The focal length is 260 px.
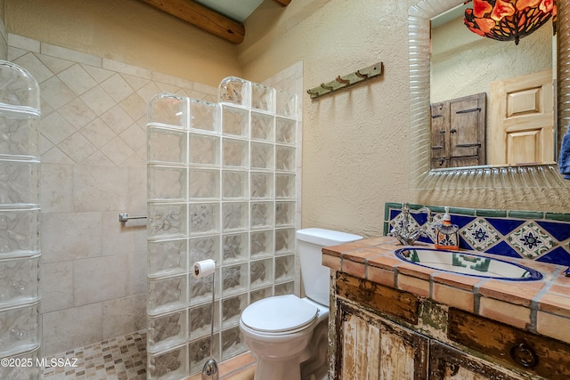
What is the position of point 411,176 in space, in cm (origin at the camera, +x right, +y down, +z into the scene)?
(65, -7, 132)

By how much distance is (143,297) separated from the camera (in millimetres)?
2016

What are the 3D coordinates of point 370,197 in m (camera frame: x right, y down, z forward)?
(0.50, 0.04, 1.50)

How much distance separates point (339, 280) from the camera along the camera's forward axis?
102 cm

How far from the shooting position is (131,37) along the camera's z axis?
1991mm

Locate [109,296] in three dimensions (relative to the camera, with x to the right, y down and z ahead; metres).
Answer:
(-1.29, 0.79, 1.90)

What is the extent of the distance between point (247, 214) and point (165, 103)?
823 millimetres

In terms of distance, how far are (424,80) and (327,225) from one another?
1.01m

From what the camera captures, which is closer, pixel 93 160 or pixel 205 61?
pixel 93 160

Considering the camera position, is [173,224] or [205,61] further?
[205,61]

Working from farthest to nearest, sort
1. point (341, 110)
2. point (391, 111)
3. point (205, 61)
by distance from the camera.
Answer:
1. point (205, 61)
2. point (341, 110)
3. point (391, 111)

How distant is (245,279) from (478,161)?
1.48m

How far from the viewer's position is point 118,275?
1.93 m

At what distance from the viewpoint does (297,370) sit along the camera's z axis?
1.36m

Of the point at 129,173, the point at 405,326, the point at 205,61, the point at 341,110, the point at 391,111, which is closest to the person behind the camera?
the point at 405,326

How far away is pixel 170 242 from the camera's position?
4.73ft

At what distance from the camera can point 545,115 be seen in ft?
3.16

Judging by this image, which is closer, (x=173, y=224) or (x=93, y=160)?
(x=173, y=224)

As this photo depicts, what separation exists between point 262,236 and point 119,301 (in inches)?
47.1

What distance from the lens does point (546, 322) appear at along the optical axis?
0.56 meters

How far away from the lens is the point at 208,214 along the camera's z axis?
1.60 metres

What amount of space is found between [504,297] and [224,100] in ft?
5.24

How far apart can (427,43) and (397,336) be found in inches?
52.2
